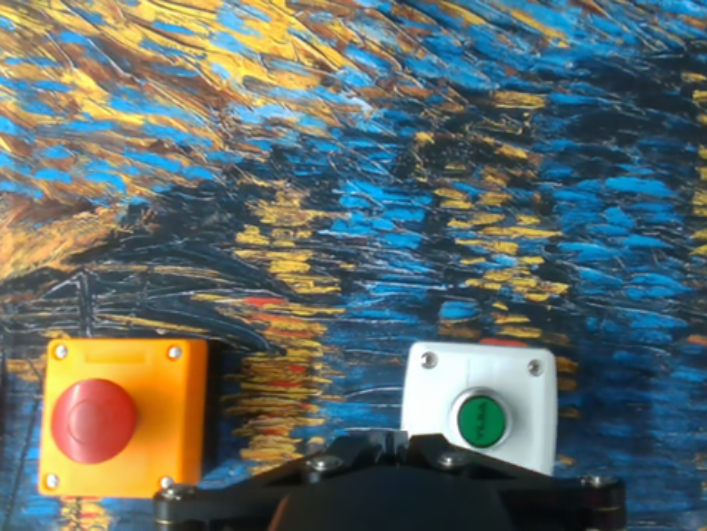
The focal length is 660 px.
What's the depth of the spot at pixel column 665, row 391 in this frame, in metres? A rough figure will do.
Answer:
0.38 metres.
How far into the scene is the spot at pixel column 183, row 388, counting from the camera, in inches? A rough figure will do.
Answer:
14 inches.
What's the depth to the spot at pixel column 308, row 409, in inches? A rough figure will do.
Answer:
16 inches.
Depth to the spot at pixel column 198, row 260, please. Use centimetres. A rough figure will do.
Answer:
42 centimetres.
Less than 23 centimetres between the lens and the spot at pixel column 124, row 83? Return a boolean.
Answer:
False
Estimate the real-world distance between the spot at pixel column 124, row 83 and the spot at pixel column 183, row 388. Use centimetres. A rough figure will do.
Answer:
21 centimetres.
